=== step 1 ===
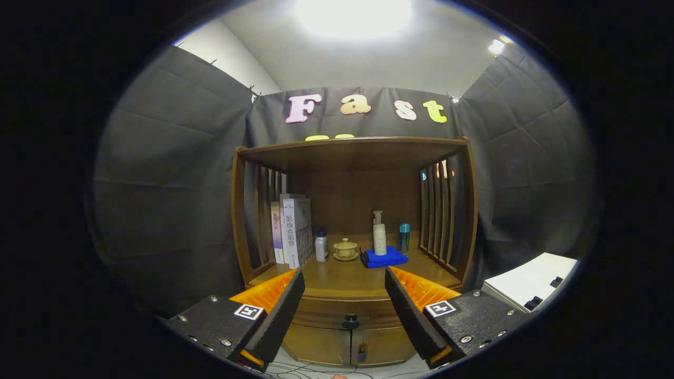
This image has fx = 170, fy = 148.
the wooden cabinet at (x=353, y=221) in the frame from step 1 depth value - 0.672 m
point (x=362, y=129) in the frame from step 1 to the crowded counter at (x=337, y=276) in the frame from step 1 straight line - 1.097 m
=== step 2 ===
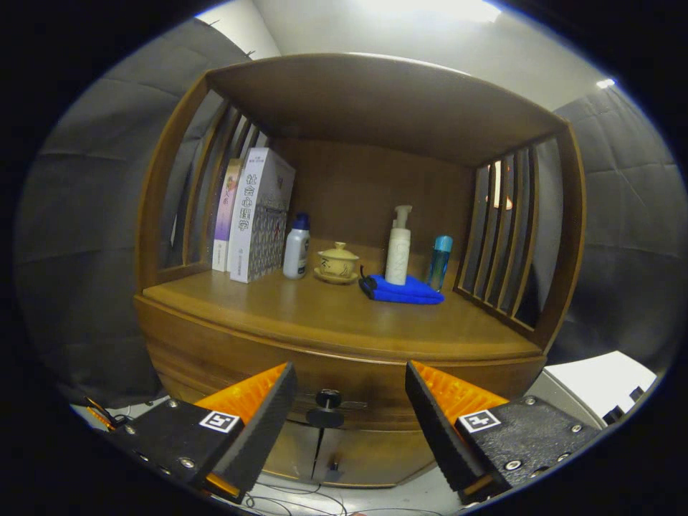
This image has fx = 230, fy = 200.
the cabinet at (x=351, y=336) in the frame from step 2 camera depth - 0.247 m
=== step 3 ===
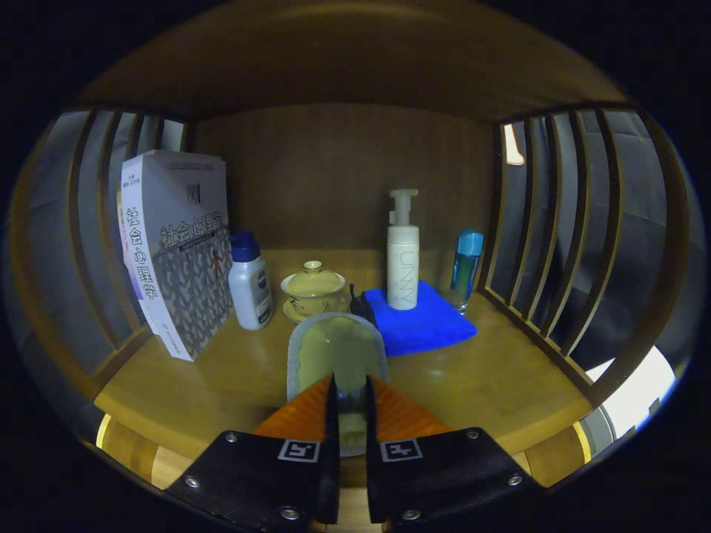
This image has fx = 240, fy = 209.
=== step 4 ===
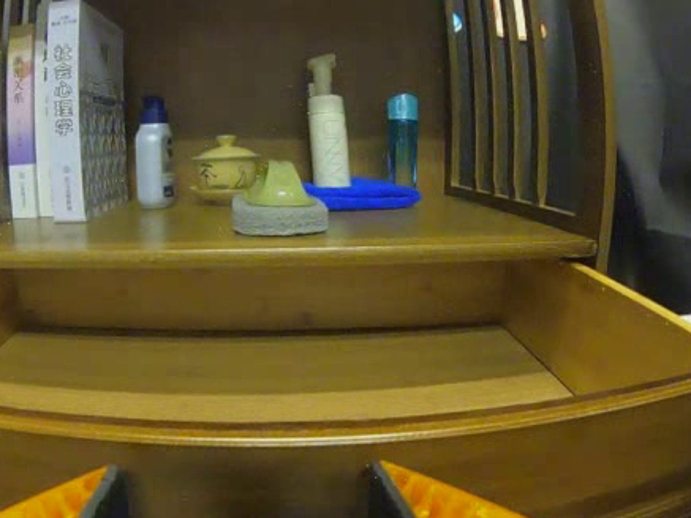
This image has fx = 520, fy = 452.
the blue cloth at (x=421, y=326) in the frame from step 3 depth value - 0.276 m
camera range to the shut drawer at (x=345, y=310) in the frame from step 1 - 0.314 m
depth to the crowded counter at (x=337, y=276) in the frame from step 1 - 0.441 m
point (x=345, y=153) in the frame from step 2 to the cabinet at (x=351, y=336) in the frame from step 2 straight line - 0.480 m
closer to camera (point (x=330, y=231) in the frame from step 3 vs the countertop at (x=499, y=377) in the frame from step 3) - the countertop at (x=499, y=377) in the frame from step 3
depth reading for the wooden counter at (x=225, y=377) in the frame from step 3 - 0.198 m
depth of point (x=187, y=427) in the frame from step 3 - 0.124 m
